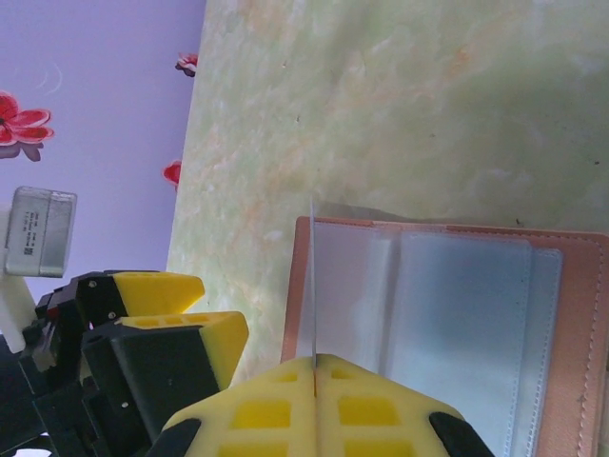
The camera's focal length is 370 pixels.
The range from the camera to the spot at pixel <365, 133> is 0.215 meters.
The spot at pixel <570, 143> is at a depth of 0.127 meters.
Between the spot at pixel <278, 109> and the spot at pixel <402, 240>, the object deeper in the scene is the spot at pixel <278, 109>.
